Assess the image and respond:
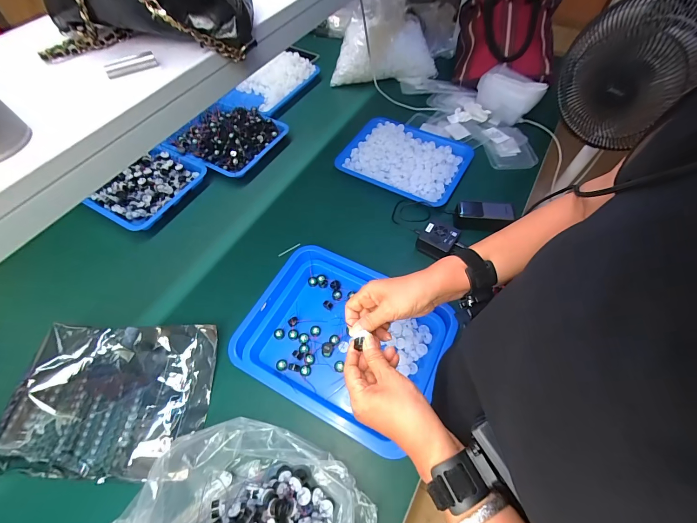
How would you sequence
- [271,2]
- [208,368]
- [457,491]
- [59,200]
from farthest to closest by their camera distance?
[271,2]
[208,368]
[59,200]
[457,491]

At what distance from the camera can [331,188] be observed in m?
0.815

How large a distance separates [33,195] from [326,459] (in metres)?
0.500

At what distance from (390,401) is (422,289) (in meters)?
0.135

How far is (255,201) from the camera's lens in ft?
2.926

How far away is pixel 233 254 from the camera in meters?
0.763

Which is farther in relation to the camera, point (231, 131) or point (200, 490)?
point (231, 131)

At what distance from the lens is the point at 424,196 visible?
781 millimetres

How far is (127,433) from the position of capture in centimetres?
52.9

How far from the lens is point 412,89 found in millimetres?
975

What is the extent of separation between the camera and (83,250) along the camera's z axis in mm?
710

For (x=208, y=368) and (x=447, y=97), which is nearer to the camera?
(x=208, y=368)

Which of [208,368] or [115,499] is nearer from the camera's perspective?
[208,368]

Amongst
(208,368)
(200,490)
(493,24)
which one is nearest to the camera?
(200,490)

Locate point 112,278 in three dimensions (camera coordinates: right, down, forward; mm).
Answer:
(-582, 41, 738)

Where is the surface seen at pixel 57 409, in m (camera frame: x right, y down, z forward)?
(-0.507, 0.258, 0.521)

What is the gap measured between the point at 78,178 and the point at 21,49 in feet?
1.102

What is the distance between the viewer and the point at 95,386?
0.548 m

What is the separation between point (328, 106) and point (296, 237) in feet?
1.700

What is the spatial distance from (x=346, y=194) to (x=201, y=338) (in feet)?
1.618

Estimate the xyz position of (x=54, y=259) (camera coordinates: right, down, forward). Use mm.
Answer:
(-680, -5, 691)

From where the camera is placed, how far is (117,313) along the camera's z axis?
736 mm

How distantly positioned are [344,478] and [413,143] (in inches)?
31.72
